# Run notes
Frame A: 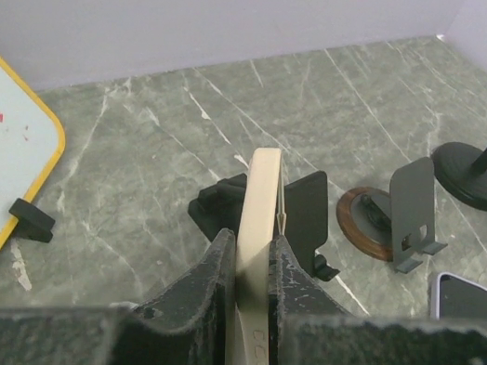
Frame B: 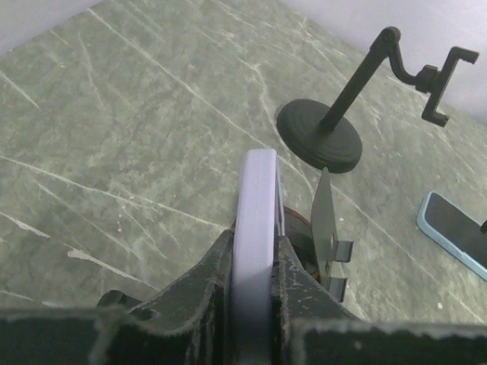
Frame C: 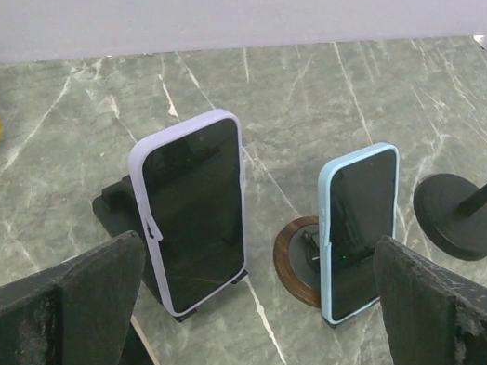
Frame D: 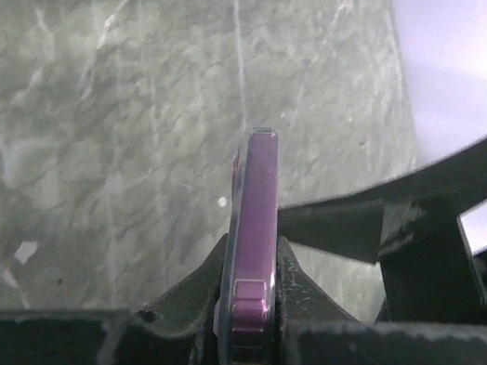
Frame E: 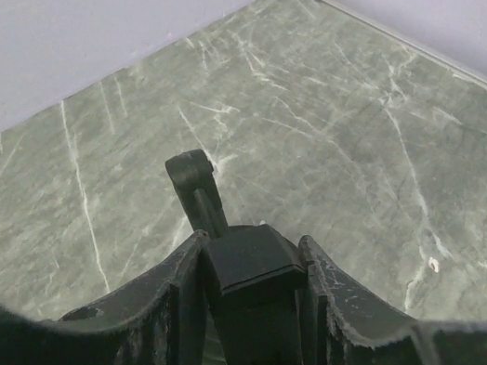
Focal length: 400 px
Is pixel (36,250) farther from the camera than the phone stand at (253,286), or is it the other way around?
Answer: Pixel (36,250)
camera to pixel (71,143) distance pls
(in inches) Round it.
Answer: 16 inches
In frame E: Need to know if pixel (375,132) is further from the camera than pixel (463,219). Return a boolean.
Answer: True
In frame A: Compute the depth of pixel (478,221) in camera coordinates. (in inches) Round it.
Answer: 18 inches
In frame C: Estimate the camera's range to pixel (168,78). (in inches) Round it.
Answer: 19 inches
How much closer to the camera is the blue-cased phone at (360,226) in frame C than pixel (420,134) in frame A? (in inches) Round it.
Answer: 9 inches
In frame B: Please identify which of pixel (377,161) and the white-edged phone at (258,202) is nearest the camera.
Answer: The white-edged phone at (258,202)
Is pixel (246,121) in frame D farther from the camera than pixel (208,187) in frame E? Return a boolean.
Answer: True
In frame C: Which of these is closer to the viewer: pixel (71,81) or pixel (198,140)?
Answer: Pixel (198,140)
